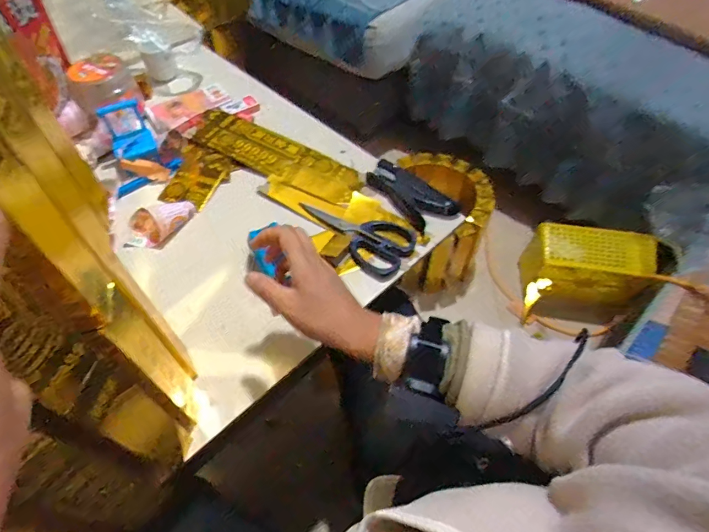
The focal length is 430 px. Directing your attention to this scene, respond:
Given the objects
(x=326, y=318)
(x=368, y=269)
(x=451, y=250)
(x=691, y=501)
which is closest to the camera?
(x=691, y=501)

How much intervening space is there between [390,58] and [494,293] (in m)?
0.746

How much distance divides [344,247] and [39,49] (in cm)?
60.4

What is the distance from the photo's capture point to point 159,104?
0.812 meters

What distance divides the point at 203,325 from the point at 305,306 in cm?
21.1

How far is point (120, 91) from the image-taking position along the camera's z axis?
75.0cm

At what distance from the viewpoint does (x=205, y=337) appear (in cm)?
54.0

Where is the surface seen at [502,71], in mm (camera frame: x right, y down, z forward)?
(373, -491, 1107)

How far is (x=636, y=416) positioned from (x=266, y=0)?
1487 mm

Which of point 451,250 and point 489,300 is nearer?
point 451,250

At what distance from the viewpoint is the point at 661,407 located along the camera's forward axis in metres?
0.284

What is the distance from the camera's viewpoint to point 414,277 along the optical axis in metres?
1.132

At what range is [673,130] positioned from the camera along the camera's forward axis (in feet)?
3.357

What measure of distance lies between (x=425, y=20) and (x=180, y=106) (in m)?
0.783

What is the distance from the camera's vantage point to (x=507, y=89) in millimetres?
1137

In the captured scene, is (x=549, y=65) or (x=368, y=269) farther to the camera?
(x=549, y=65)

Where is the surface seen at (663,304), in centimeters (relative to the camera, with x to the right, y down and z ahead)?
(59.7, 7.6, 86.7)

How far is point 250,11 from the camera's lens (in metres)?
1.399

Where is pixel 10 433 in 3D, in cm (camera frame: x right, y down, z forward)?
(-12.8, 6.2, 15.2)

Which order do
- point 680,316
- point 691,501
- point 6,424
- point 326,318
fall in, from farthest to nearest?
point 680,316 > point 326,318 > point 691,501 > point 6,424

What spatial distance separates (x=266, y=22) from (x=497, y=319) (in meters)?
1.185

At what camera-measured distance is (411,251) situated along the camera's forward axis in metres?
0.626

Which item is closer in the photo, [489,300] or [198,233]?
[198,233]
